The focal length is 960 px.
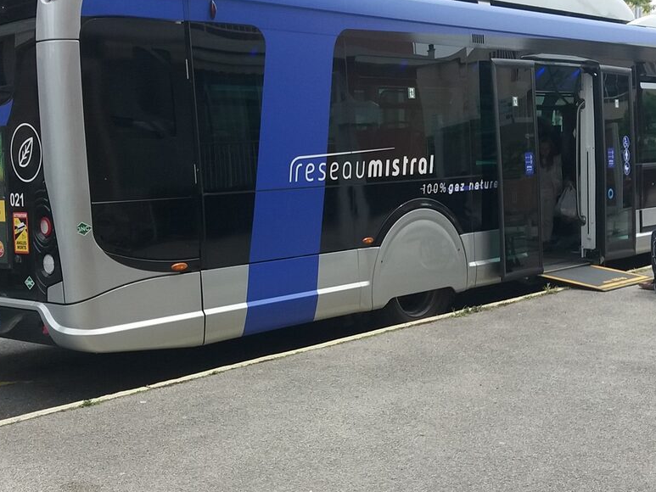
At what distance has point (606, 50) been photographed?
36.1 ft

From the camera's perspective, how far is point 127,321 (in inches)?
248

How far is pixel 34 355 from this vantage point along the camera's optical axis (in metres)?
8.33

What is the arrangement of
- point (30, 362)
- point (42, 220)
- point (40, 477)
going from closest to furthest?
point (40, 477) < point (42, 220) < point (30, 362)

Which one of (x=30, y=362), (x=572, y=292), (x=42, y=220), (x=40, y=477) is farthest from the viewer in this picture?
(x=572, y=292)

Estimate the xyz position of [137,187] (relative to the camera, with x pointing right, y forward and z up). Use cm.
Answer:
(-124, 627, 38)

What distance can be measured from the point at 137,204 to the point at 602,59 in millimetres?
6656

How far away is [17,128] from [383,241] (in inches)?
125

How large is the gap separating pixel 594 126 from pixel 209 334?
234 inches

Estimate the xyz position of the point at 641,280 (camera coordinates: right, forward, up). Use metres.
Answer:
(3.36, 10.27, -0.37)

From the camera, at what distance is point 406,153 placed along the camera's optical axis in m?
8.37

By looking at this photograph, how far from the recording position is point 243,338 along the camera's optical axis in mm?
8941

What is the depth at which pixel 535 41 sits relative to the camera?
32.4 ft

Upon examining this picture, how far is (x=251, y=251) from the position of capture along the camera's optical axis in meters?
7.03

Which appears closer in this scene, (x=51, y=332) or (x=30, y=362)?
(x=51, y=332)

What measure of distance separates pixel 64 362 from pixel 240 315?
6.29ft

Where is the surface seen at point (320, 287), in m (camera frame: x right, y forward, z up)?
(-0.06, 7.60, -0.32)

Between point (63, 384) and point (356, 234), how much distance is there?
256 cm

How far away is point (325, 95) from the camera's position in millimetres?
7566

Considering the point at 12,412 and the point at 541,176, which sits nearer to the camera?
the point at 12,412

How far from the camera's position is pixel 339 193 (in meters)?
7.72

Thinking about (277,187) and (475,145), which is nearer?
(277,187)

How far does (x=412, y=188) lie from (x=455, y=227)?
73 centimetres
